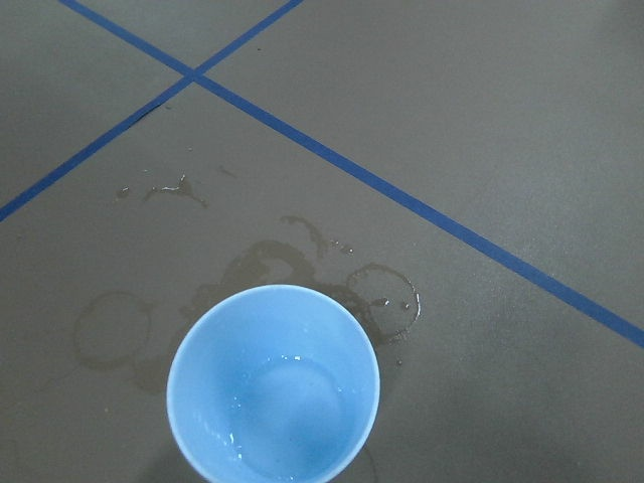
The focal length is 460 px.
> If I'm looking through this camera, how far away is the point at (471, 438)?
around 9.2 inches
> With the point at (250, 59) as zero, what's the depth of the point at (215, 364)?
around -7.0 inches
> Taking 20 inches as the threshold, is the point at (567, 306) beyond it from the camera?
no
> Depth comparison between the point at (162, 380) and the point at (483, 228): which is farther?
the point at (483, 228)
